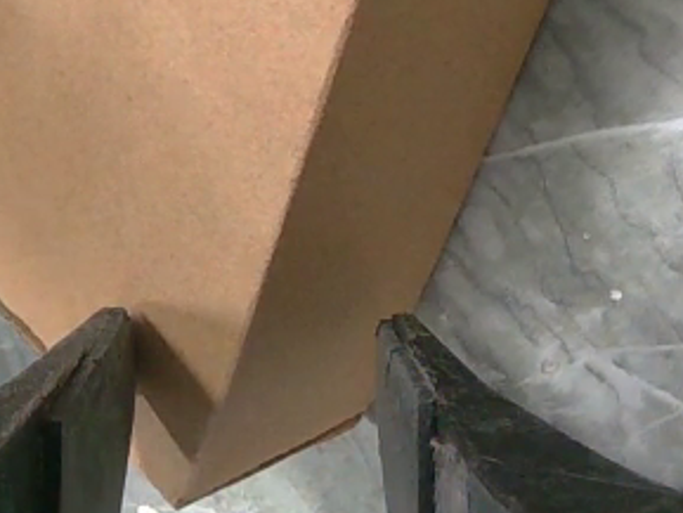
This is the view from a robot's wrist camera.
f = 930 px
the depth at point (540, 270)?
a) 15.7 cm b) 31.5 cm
a) 15.7 cm
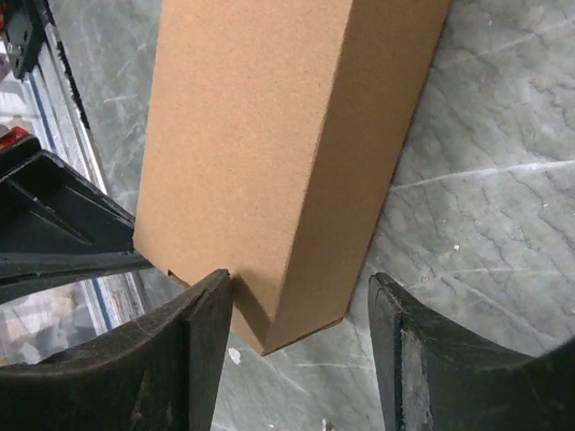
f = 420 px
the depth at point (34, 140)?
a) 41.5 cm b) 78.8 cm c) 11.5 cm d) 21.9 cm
d) 21.9 cm
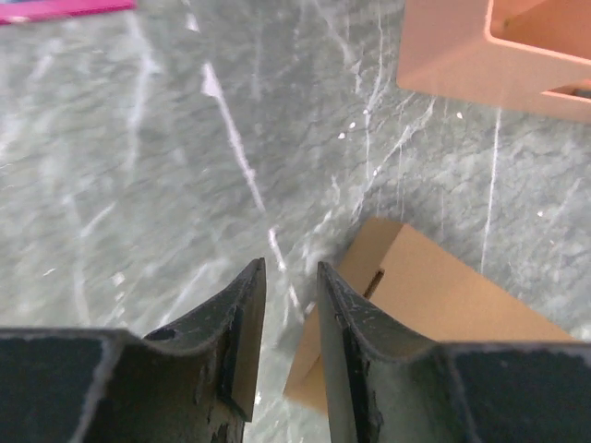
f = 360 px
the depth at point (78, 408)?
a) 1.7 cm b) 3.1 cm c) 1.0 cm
b) 3.1 cm
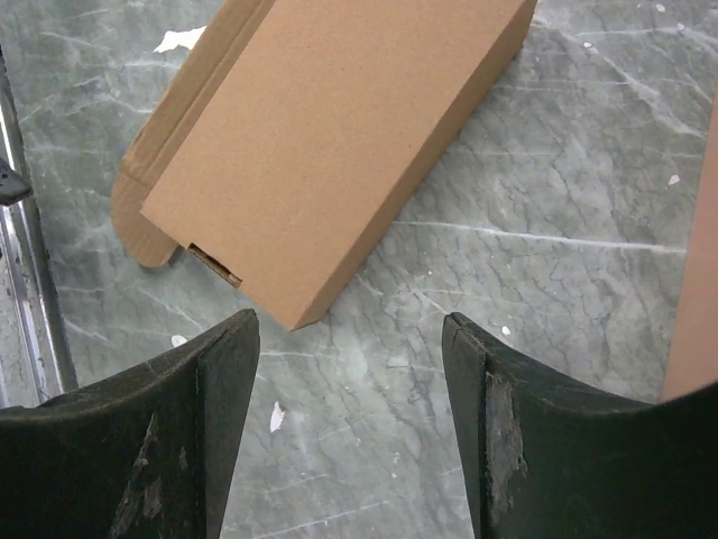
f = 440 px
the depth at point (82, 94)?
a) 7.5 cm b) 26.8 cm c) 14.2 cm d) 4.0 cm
b) 26.8 cm
